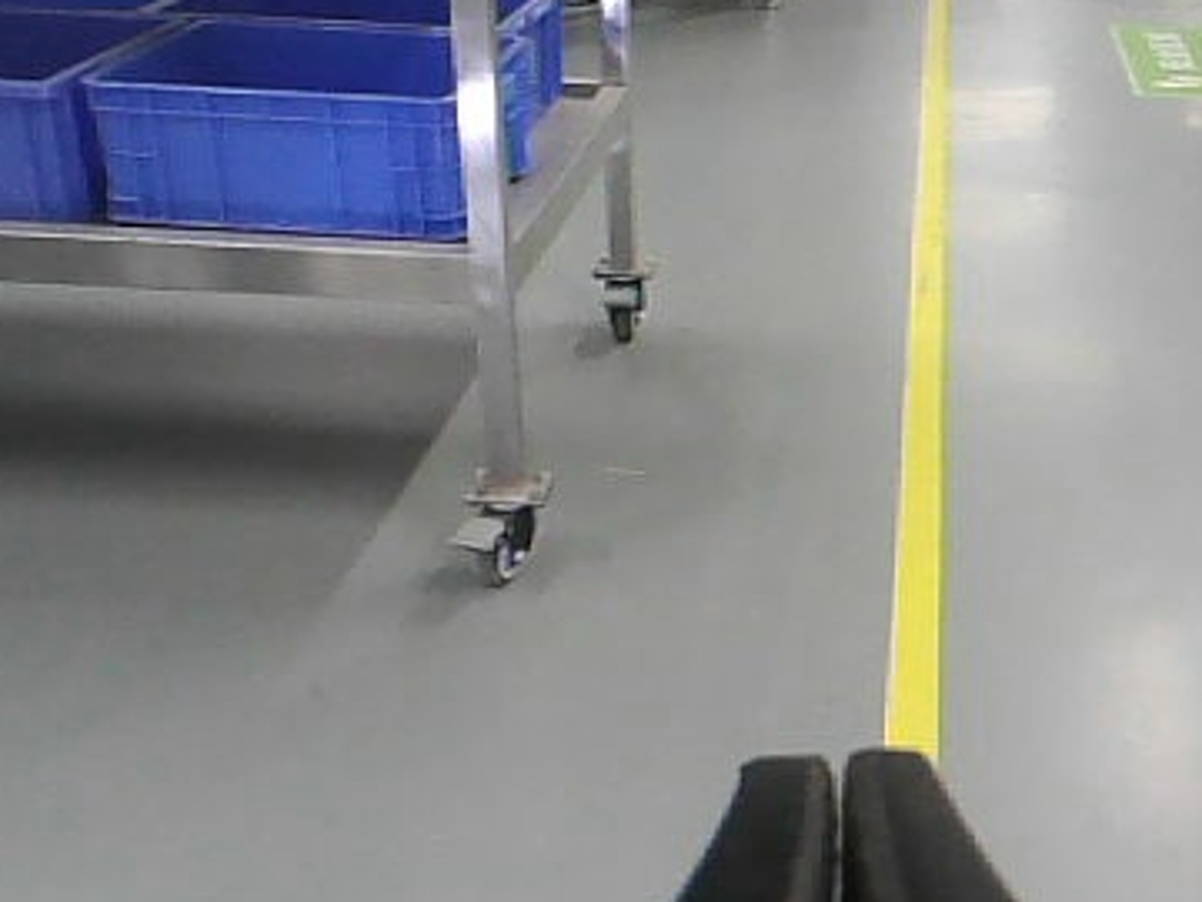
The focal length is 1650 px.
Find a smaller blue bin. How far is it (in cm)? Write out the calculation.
Pixel: (242, 121)
Endpoints: (96, 116), (456, 135)
Apparent span = √((456 - 96)² + (135 - 116)²) = 361 px
Actual span ≈ 39.6 cm
Depth = focal length × actual span / apparent span = 1650 × 39.6 / 361 = 181.0 cm
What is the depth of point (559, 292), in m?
2.793
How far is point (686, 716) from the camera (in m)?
1.740
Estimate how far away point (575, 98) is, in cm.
241.3
